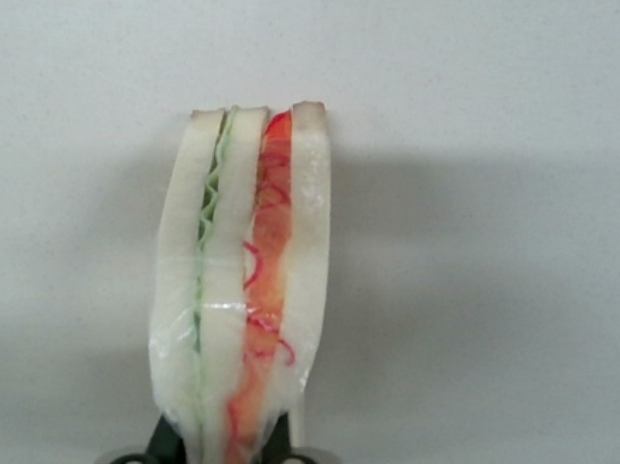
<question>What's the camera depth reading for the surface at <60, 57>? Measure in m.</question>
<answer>Somewhere near 0.186 metres.</answer>
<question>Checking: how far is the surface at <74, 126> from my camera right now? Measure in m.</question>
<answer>The surface at <74, 126> sits about 0.192 metres away.</answer>
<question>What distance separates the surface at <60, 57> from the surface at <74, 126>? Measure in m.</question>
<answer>approx 0.024 metres</answer>
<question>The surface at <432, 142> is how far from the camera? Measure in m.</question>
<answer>It's 0.207 metres away.</answer>
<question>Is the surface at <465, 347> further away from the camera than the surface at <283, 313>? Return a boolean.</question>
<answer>true</answer>
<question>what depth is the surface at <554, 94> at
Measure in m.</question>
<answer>Close to 0.207 metres.</answer>
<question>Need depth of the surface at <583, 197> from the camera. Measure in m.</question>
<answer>About 0.219 metres from the camera.</answer>
